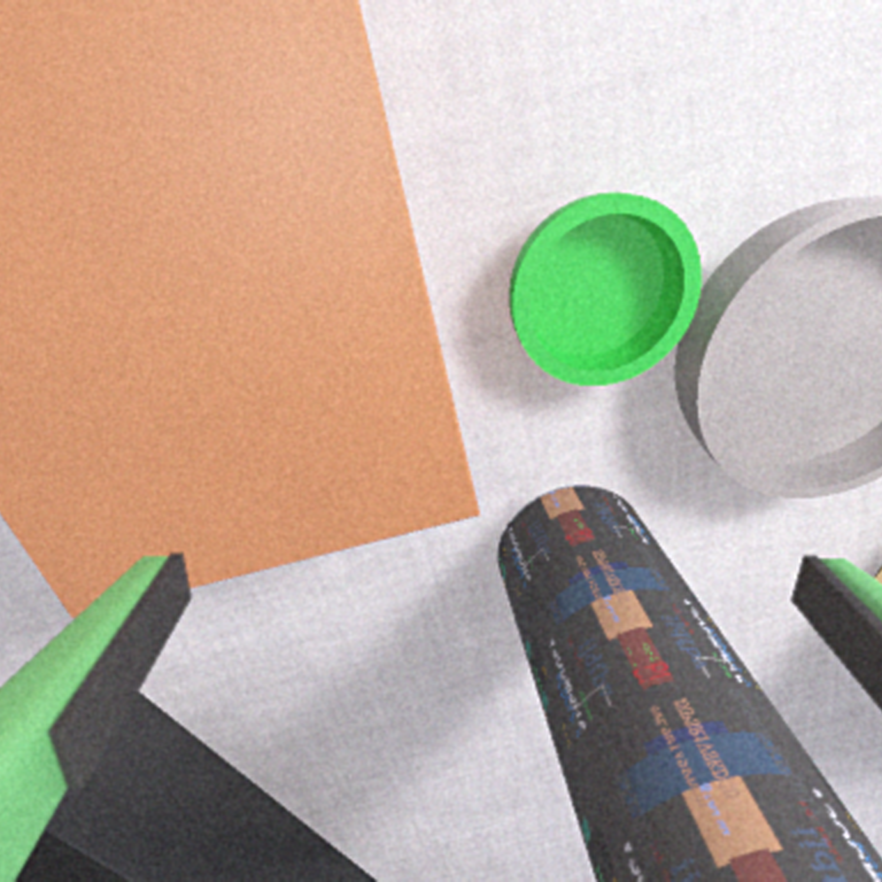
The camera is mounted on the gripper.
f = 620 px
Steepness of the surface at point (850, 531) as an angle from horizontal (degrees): 0
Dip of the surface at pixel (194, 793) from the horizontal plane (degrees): 90
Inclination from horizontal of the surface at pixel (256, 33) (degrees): 0
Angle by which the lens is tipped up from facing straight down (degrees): 28
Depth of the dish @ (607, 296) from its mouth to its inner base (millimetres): 11
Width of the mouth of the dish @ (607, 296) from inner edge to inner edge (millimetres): 44
